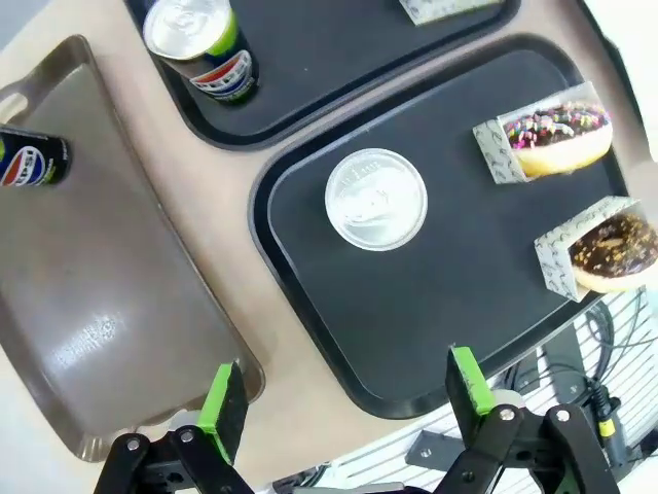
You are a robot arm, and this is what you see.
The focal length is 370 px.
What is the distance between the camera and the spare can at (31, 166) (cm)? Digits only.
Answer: 23.5
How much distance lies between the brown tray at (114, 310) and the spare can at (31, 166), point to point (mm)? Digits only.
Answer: 157
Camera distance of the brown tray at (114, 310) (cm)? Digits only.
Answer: 31.5
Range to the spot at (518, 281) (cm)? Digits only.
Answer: 31.6
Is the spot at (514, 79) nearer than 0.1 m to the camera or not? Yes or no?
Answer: No
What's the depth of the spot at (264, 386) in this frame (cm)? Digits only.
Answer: 30.7
